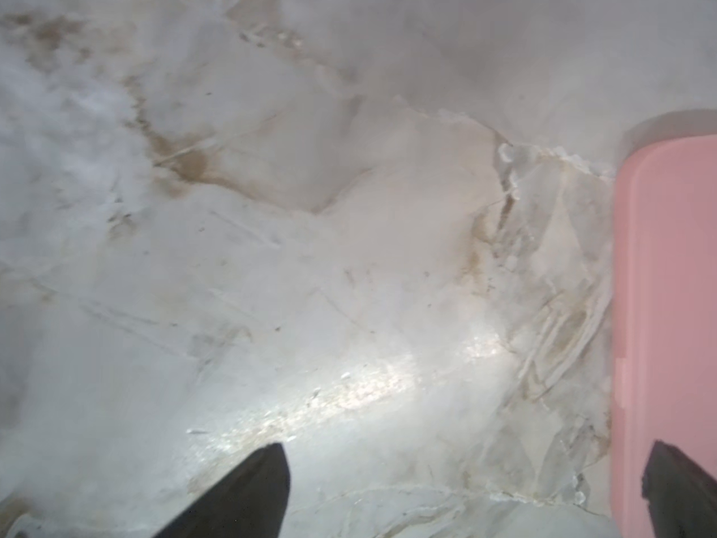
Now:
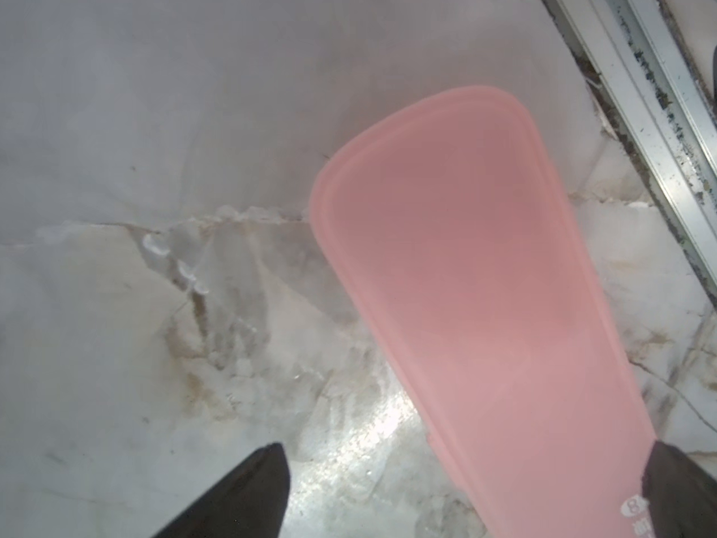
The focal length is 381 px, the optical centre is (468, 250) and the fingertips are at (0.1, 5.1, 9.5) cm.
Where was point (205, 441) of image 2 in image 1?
[455, 306]
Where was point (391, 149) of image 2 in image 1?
[701, 156]
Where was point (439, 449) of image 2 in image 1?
[628, 372]
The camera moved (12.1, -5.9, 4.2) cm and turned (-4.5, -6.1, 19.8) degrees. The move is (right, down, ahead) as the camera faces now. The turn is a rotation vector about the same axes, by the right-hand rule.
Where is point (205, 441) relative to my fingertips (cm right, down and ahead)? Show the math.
In image 1: (455, 306)
Lens distortion: small
Corrected for the turn = (455, 306) rotated by (4.5, 6.1, -19.8) degrees = (509, 271)
Parallax in x = 509 − 205 = 304 px
Pixels from centre = 509 − 468 = 41 px
Depth = (focal length × move right − pixels from centre × move ahead) / parallax = (381 × 12.1 − 41 × 4.2) / 304 = (4610.1 − 172.2) / 304 = 4437.9 / 304 = 14.6 cm
Right of the camera ≈ -10.1 cm
Down from the camera ≈ 6.8 cm
From the fingertips = (right, down, depth) − fingertips = (-10.1, 6.8, 14.6) − (0.1, 5.1, 9.5) = (-10.2, 1.7, 5.1) cm
Would the fingertips close on that exact spot? no
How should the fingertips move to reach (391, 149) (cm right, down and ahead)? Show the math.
In image 1: (701, 156)
Lens distortion: small
Corrected for the turn = (701, 156) rotated by (4.5, 6.1, -19.8) degrees = (711, 27)
Parallax in x = 711 − 391 = 320 px
Pixels from centre = 711 − 468 = 243 px
Depth = (focal length × move right − pixels from centre × move ahead) / parallax = (381 × 12.1 − 243 × 4.2) / 320 = (4610.1 − 1020.6) / 320 = 3589.5 / 320 = 11.2 cm
Right of the camera ≈ -2.3 cm
Down from the camera ≈ -2.7 cm
From the fingertips = (right, down, depth) − fingertips = (-2.3, -2.7, 11.2) − (0.1, 5.1, 9.5) = (-2.4, -7.8, 1.7) cm
Would the fingertips close on that exact spot? no
